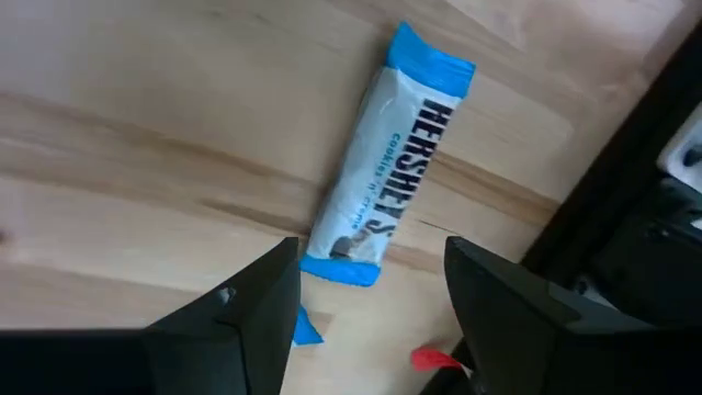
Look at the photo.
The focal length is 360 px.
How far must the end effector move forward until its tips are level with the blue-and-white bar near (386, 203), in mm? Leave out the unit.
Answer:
23
